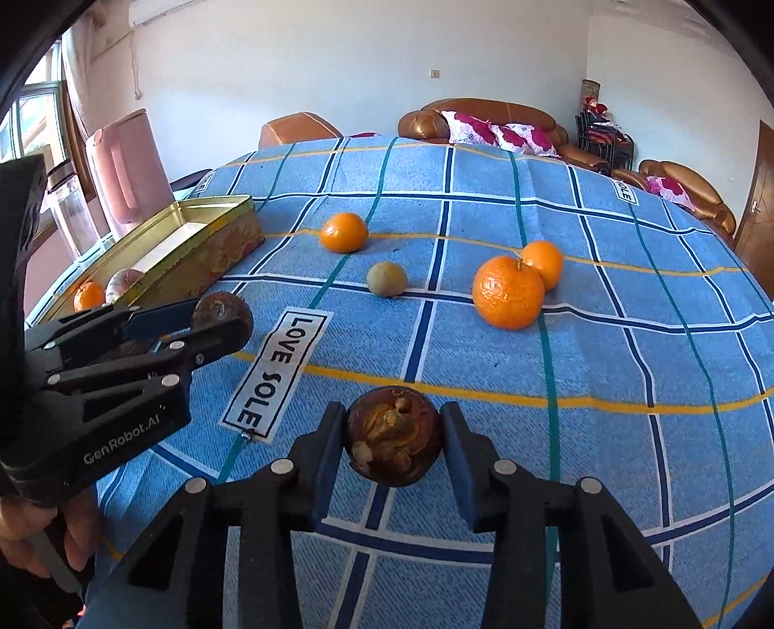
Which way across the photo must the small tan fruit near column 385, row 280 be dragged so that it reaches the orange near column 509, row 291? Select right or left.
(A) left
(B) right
B

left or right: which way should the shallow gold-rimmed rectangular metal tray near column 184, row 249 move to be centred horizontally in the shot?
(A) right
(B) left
A

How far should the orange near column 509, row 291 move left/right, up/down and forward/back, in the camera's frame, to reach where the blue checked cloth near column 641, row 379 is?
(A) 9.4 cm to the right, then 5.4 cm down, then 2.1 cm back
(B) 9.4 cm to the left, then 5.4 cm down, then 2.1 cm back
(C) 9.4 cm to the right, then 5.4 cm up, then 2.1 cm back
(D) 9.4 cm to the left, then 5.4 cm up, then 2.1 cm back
A

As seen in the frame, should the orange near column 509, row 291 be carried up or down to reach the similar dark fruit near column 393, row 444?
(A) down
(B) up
A

